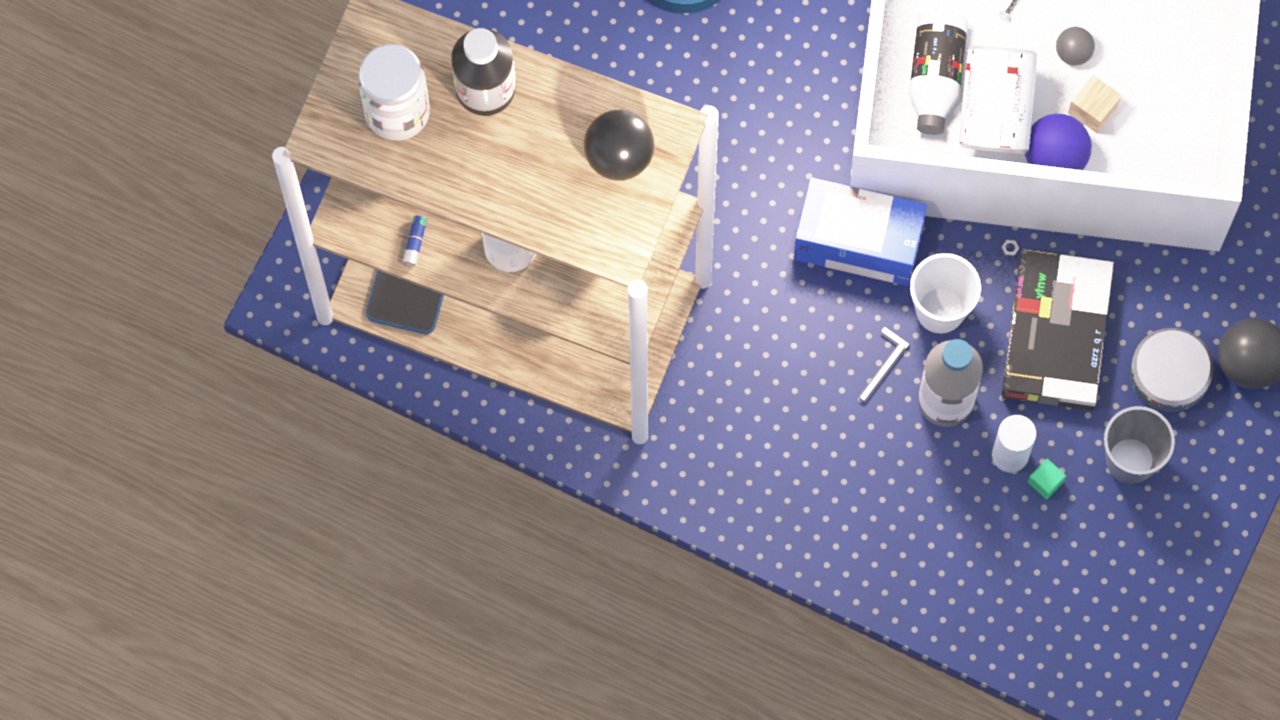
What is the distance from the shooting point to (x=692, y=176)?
4.429m

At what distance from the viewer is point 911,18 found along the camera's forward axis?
14.681 ft

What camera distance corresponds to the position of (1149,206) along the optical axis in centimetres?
429.2

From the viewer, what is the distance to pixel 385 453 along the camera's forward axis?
17.102ft

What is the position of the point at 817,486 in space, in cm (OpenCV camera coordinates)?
(18.6, 13.3, 433.3)

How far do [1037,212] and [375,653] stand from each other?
1204 mm

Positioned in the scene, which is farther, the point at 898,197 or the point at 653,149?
the point at 898,197

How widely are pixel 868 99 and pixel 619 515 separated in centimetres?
50.9

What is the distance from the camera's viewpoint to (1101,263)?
4.365m

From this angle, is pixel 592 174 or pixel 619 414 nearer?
pixel 592 174

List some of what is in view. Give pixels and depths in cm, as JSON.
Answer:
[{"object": "hex key", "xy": [887, 363], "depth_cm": 436.1}, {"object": "bottle", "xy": [483, 72], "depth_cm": 379.9}]

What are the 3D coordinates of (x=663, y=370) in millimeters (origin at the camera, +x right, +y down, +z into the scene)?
(25, 11, 4360)

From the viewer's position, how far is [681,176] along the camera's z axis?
3871 millimetres

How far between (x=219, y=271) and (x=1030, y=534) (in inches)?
54.43

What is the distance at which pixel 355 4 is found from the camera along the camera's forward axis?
3.920 meters

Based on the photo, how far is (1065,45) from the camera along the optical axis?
4425 millimetres

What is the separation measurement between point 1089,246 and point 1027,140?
14.0cm

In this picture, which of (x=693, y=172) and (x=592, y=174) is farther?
(x=693, y=172)
